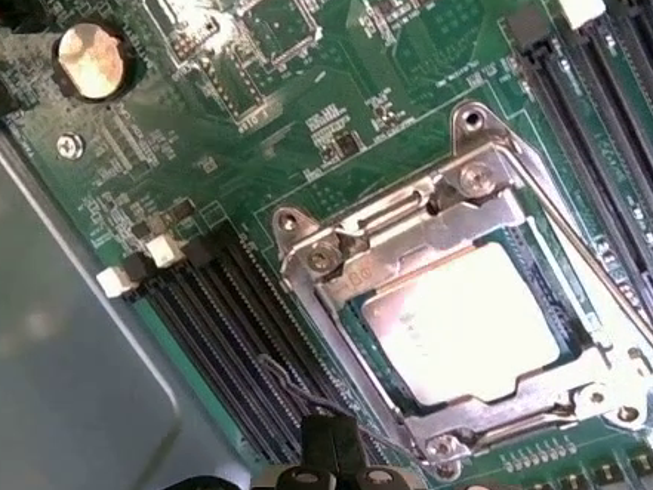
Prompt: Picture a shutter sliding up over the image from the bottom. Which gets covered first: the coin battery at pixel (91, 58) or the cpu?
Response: the cpu

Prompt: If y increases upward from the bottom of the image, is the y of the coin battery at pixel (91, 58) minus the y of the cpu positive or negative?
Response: positive

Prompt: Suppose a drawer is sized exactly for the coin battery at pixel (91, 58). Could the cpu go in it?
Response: no

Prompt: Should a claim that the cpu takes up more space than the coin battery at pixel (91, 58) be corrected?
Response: no

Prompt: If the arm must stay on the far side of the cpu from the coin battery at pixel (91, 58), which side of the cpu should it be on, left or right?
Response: right

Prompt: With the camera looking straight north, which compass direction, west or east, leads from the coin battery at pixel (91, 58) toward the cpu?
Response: east

